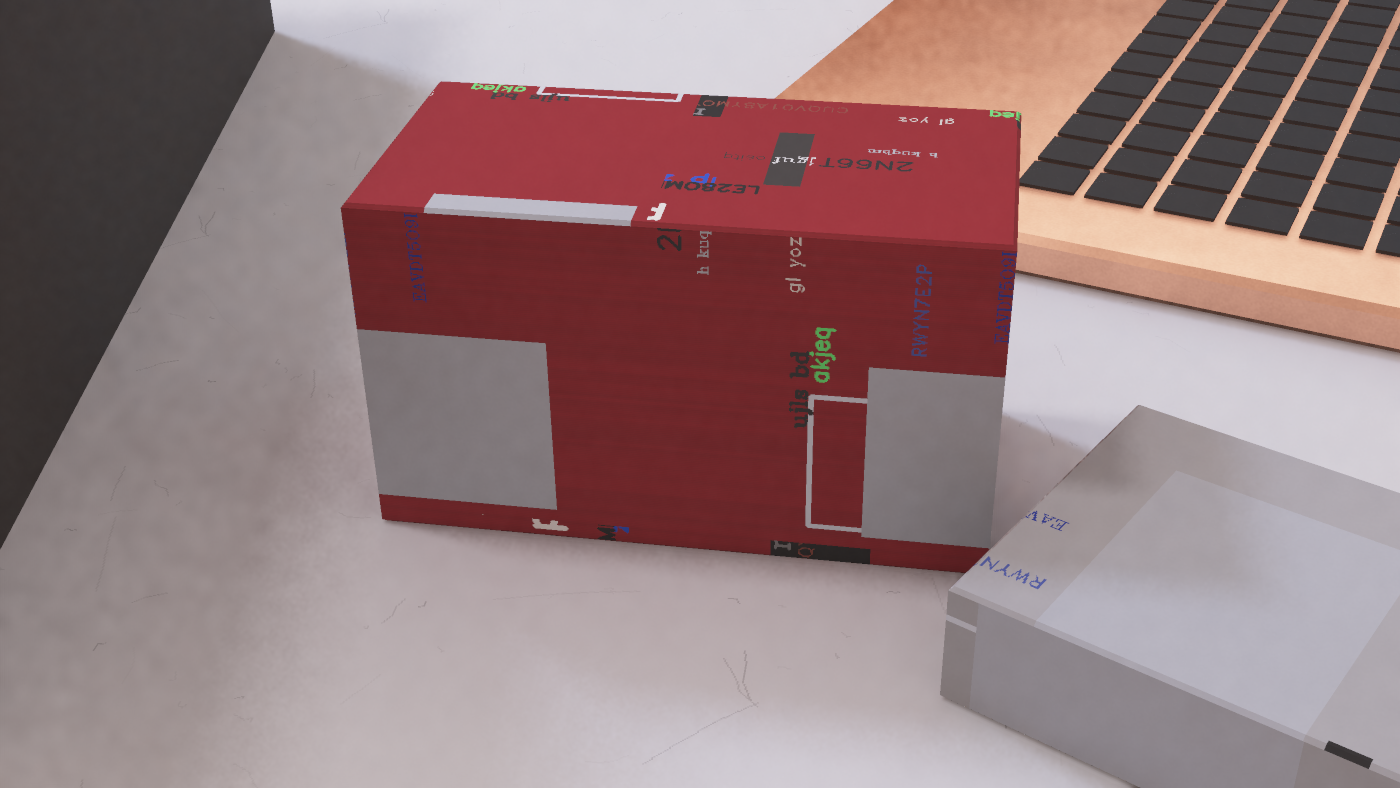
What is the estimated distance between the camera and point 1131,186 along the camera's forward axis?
0.48 metres

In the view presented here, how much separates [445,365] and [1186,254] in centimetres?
20.3

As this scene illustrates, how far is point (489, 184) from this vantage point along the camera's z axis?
0.34 metres

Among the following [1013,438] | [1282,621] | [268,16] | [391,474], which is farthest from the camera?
[268,16]

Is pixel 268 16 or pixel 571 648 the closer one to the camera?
pixel 571 648

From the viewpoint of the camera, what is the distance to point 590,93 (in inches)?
14.84

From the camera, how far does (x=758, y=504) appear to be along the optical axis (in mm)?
352

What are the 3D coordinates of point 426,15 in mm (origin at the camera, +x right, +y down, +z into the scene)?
(-101, -139, 641)

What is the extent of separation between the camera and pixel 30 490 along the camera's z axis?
38.1 centimetres

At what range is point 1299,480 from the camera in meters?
0.33

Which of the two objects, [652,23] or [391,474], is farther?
[652,23]

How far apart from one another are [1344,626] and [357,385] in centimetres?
23.1

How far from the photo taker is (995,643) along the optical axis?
1.005 ft

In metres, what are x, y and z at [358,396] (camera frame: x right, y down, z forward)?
(-0.081, 0.001, 0.414)

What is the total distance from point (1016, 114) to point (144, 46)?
24.5 centimetres

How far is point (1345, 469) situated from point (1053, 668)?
0.392ft

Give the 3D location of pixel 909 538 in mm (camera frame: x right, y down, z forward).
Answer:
(42, 29, 350)

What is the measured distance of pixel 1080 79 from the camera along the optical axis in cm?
54.7

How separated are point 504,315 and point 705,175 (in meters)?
0.05

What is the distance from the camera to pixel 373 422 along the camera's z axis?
35.7 cm

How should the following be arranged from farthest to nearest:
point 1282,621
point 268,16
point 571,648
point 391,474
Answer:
point 268,16 → point 391,474 → point 571,648 → point 1282,621

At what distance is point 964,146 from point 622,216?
0.243 feet

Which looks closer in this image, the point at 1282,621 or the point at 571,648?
the point at 1282,621
